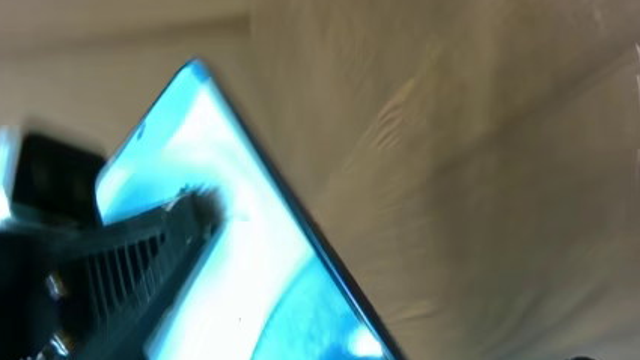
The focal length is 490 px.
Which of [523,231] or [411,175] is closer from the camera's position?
[523,231]

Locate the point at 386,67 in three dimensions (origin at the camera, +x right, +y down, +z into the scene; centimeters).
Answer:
(5.2, -8.8, 38.6)

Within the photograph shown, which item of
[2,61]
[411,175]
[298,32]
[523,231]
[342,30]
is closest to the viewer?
[523,231]

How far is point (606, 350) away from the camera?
0.222 meters

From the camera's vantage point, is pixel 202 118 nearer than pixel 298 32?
Yes

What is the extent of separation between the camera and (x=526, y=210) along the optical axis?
0.257 metres

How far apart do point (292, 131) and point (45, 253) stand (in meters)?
0.610

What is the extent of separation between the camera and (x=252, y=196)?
14.8cm

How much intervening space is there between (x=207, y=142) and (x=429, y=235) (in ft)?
0.825

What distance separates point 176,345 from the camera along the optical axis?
0.150m

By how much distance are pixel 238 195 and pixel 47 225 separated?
106 millimetres

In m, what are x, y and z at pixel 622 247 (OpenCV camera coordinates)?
(0.127, 0.028, 0.201)

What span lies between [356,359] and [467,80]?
210 millimetres

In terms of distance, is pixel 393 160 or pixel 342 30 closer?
pixel 393 160

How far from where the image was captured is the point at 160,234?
6.22 inches

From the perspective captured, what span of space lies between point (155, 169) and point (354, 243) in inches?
16.84

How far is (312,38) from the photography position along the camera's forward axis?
1.816ft

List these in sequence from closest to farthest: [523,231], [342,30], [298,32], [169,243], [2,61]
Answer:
[169,243], [523,231], [342,30], [298,32], [2,61]

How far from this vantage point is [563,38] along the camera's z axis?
0.681 feet

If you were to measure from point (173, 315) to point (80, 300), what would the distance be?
0.119 feet

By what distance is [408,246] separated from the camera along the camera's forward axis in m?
0.425

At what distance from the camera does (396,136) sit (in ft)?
1.302

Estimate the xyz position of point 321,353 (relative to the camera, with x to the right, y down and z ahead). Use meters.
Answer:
(0.000, 0.043, 0.120)
